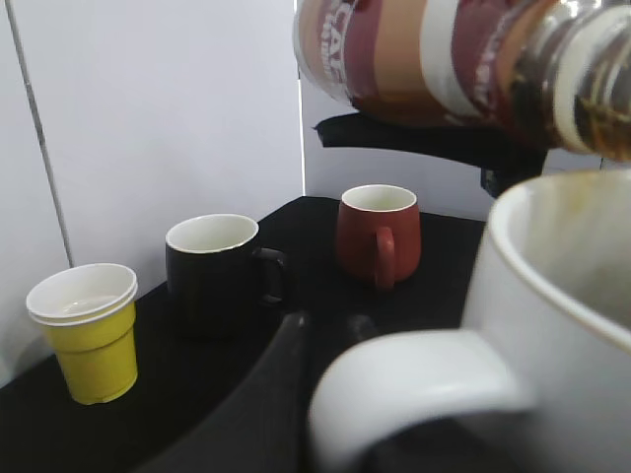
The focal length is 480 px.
Q: Let me check the distance from the point at 124,129 to the red mug at 380,232. In centimeters, please.
A: About 25.3 cm.
Q: what depth is the point at 26,145 at
In centimeters, please.
A: About 36.5 cm.
